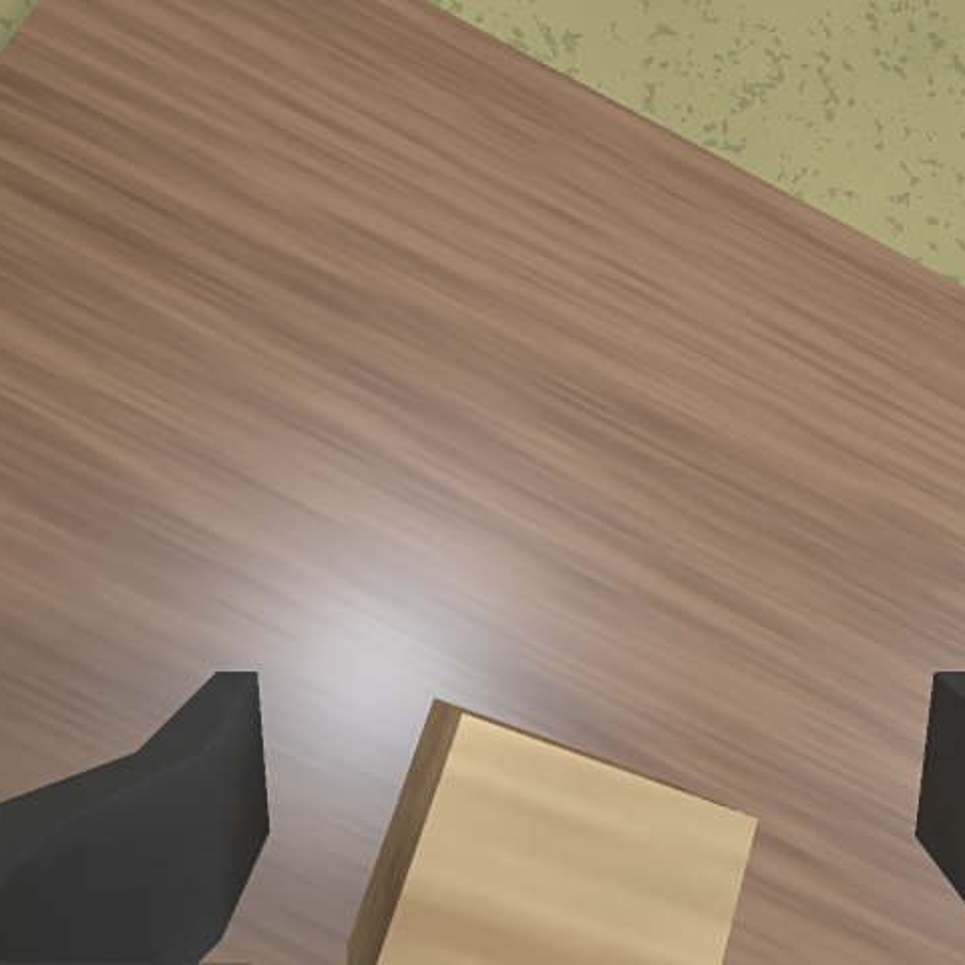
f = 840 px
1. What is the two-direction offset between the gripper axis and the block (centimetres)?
0.6cm to the left / 0.2cm down
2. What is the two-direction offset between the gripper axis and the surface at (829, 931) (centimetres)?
3.9cm to the right / 3.8cm down
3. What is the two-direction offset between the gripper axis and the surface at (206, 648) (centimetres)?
5.5cm to the left / 0.6cm up
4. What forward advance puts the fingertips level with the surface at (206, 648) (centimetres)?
1.7cm
